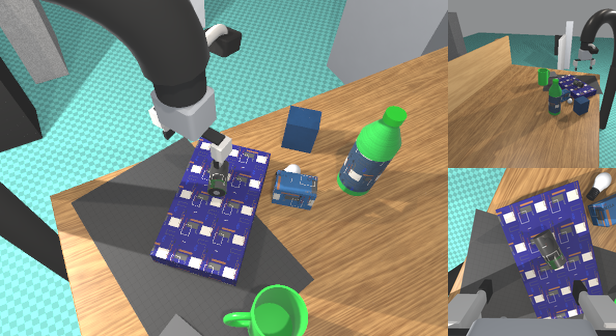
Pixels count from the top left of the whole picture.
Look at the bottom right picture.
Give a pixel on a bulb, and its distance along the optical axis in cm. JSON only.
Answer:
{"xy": [599, 185], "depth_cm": 23.1}

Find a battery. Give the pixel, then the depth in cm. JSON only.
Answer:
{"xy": [549, 250], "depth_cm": 21.2}

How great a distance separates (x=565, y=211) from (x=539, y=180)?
8.1 centimetres

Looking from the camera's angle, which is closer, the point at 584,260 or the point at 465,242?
the point at 584,260

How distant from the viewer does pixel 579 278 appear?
0.26 meters

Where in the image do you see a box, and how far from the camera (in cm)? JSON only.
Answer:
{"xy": [570, 239], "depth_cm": 24.1}

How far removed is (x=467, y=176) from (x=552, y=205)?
0.86 meters

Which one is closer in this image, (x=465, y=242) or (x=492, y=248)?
(x=492, y=248)

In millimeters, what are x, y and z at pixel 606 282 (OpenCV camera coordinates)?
(170, 70, 305)

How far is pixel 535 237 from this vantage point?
0.715ft

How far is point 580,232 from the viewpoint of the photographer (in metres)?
0.24

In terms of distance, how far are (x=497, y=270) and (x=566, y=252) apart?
0.502ft

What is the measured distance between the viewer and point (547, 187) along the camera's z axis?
25.3 centimetres

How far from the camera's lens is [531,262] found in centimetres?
25.2

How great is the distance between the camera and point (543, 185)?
0.25 m

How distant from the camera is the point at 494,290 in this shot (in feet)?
1.01

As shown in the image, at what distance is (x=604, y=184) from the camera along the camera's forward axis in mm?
230

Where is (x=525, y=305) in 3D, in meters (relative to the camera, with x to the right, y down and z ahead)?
(-0.015, 0.128, 0.319)

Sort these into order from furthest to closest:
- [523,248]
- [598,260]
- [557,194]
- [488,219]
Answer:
[598,260] → [488,219] → [523,248] → [557,194]

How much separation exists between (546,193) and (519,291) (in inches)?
8.43
